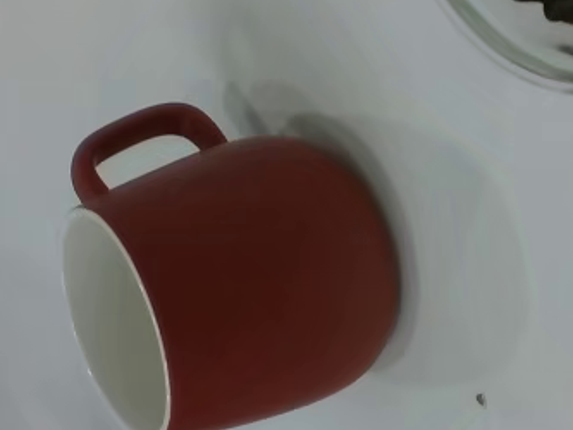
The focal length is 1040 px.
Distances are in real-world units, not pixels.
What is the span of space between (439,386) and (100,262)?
0.393 feet

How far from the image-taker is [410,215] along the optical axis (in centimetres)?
33.1

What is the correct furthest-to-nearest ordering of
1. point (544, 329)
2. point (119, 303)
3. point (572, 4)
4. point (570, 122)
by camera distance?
point (119, 303), point (544, 329), point (570, 122), point (572, 4)

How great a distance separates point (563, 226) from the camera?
0.906ft

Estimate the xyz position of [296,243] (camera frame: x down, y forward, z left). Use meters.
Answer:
(0.009, 0.318, -0.003)

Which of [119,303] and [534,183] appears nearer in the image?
[534,183]

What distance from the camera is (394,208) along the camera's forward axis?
33.7 centimetres

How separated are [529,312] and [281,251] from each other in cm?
7.5

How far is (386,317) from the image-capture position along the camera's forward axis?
0.341 metres

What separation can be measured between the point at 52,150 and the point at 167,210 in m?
0.302

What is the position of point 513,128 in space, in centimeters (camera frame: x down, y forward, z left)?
(-2.3, 28.3, -6.1)

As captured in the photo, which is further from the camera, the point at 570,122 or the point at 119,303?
the point at 119,303

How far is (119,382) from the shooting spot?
0.356 m

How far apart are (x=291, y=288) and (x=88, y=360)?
3.45 inches

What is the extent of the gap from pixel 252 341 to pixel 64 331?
39.2 centimetres

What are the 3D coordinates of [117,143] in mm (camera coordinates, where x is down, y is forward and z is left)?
(-26, 379, 61)

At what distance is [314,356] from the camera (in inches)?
12.80

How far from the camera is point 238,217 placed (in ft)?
1.033

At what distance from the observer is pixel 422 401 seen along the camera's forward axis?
352mm

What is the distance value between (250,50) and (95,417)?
0.361 meters

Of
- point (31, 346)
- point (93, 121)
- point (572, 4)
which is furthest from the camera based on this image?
point (31, 346)

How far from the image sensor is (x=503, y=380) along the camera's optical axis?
0.314 metres

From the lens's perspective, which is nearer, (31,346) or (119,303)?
(119,303)
